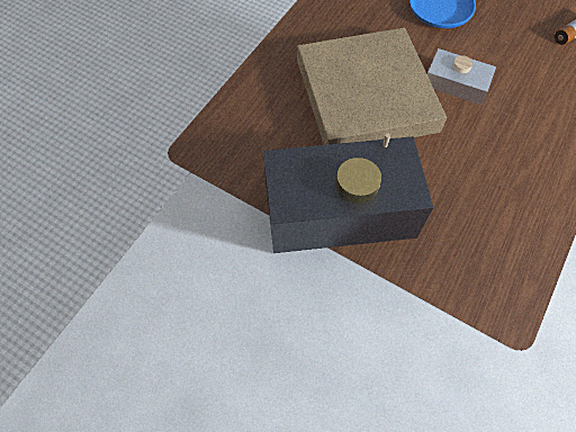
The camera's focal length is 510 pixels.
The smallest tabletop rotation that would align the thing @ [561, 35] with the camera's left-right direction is 34 degrees.
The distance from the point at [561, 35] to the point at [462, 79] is 6.7 inches.
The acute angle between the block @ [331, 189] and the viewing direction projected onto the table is 83 degrees.
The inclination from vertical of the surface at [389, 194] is 90 degrees.
